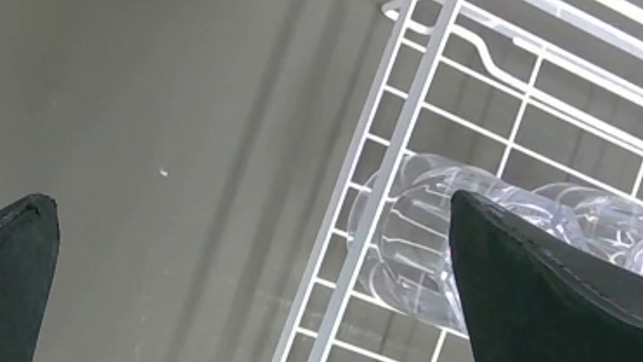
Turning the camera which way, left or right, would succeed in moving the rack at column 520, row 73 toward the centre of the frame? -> Right.
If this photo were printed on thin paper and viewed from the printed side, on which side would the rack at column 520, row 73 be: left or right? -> Right.
